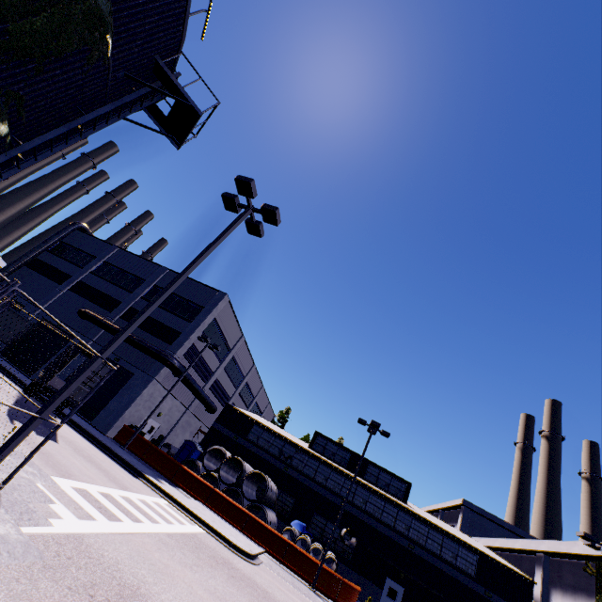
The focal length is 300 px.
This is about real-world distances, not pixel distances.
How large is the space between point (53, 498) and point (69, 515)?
819 mm

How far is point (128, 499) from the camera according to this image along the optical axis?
11.8 meters

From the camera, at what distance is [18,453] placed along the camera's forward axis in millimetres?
8820

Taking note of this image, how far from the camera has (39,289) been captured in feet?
106

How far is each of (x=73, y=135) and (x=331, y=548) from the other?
3194cm

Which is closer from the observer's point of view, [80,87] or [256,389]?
[80,87]

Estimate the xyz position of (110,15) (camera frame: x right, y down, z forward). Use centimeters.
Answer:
(-454, -681, 718)

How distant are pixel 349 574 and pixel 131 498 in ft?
70.0

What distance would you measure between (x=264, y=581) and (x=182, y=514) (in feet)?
16.5

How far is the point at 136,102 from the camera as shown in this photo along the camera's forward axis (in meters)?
11.5

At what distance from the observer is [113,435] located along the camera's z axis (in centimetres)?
2322

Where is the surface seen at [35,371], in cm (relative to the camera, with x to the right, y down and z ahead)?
(-2353, 621, 2666)

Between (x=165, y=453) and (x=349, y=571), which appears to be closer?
(x=165, y=453)

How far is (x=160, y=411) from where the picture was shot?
27719 mm

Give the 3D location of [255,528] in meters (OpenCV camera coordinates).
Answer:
(-2.92, 14.52, 19.23)

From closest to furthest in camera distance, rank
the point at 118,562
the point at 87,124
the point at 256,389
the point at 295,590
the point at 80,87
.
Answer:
the point at 118,562
the point at 80,87
the point at 87,124
the point at 295,590
the point at 256,389

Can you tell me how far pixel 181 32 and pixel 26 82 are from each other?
529 cm

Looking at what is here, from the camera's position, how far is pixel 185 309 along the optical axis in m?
29.7

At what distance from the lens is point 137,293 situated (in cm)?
3091

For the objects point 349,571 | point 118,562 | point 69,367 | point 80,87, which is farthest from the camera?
point 69,367

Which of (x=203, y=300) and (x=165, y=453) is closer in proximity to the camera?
(x=165, y=453)

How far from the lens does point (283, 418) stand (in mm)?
58125

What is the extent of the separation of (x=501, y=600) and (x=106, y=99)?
3863cm
